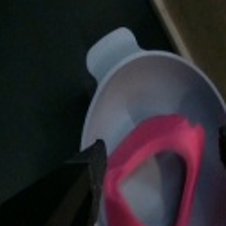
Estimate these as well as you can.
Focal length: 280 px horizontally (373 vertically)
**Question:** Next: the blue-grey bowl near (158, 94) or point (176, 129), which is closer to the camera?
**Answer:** point (176, 129)

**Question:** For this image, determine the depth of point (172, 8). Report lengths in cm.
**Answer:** 25.8 centimeters

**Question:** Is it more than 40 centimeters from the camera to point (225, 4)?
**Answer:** nope

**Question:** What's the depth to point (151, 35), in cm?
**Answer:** 27.2 centimeters

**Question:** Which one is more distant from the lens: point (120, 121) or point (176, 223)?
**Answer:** point (120, 121)

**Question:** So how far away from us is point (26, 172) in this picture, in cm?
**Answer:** 22.7 centimeters

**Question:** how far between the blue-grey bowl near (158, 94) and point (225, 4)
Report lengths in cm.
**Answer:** 7.5 centimeters

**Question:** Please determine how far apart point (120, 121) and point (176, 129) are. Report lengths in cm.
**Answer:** 5.6 centimeters

